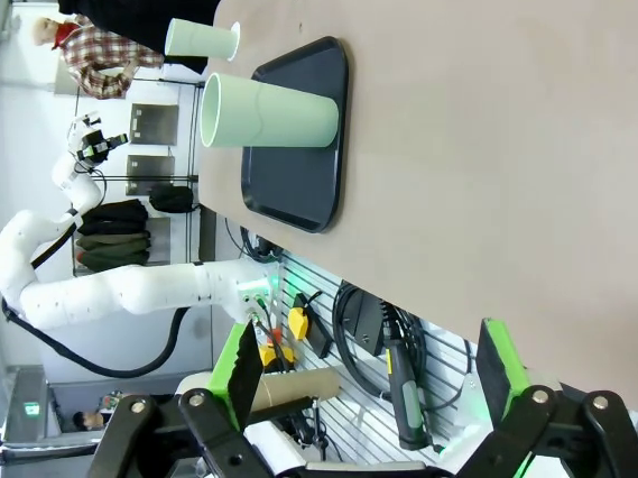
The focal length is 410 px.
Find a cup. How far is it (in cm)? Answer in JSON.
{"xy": [246, 112], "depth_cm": 42.1}
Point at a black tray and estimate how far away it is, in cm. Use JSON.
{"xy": [290, 183], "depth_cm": 61.4}
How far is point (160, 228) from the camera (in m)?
4.042
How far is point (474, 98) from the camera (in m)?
0.334
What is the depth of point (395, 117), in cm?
42.0
